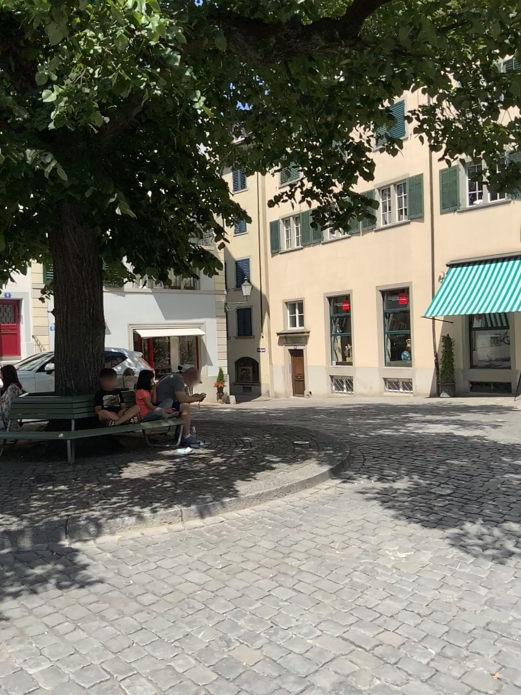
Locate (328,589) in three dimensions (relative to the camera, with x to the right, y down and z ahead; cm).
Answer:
(38, 137, 325)

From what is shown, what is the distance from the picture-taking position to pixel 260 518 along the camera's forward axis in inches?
173

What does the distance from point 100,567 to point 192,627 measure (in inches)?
39.0

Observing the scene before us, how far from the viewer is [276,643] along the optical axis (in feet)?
8.96

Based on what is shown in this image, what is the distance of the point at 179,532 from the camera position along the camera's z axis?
13.6 ft

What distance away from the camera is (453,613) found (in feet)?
9.80

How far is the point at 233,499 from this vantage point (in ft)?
16.0

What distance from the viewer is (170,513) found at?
14.9 ft

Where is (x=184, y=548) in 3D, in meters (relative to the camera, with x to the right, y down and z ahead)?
(-0.51, 1.35, 3.85)

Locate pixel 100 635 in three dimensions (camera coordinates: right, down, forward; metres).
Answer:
(-0.79, 1.42, 2.83)

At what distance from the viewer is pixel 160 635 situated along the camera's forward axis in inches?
111

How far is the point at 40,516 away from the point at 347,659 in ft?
9.45

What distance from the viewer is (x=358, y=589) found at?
325 cm

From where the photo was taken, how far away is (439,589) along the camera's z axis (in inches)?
127
